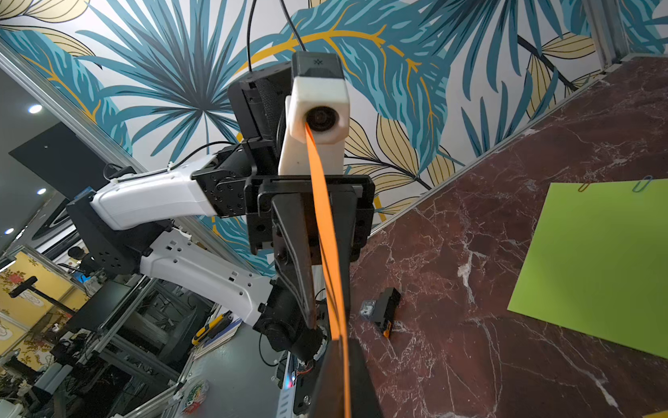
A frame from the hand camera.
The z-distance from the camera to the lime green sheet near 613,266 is 29.8 cm.
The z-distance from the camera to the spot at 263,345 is 64.6 cm.
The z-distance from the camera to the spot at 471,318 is 37.2 cm.
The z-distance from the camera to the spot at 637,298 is 26.9 cm.
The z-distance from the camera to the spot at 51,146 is 71.7 cm.
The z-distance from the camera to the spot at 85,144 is 75.3 cm.
